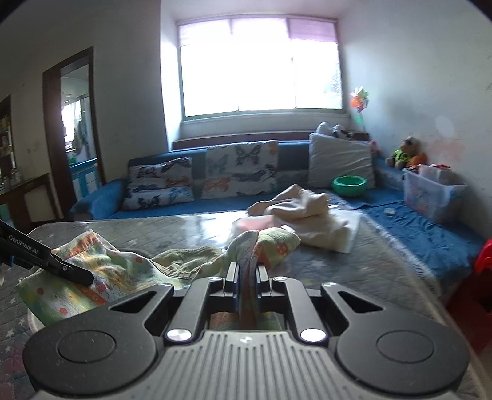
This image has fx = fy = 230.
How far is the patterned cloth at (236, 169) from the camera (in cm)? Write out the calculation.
Physical span ≈ 61.3 cm
Endpoints: (205, 172), (277, 166)
Span in the image = √((277 − 205)² + (172 − 166)²) = 72 px
Distance from the camera = focal length × physical span ÷ span in the image = 230 × 61.3 ÷ 72 = 195.8 cm
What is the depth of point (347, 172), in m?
1.786
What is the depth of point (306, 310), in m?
0.069
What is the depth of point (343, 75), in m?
2.403
